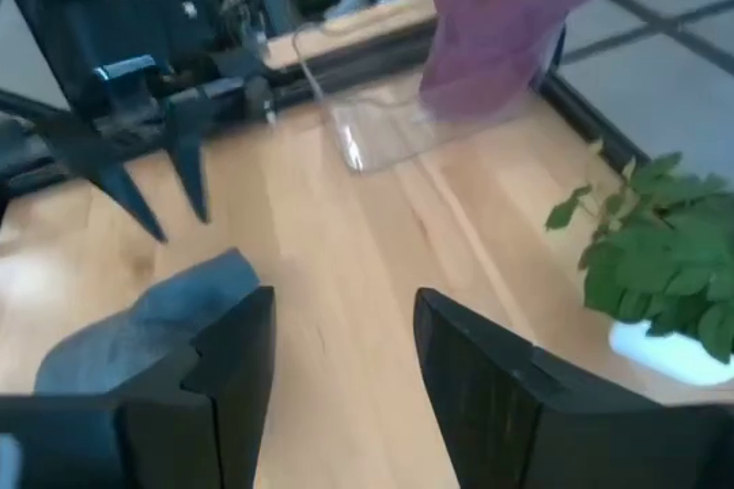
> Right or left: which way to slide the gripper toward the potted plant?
Should be right.
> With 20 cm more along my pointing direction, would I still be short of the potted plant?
No
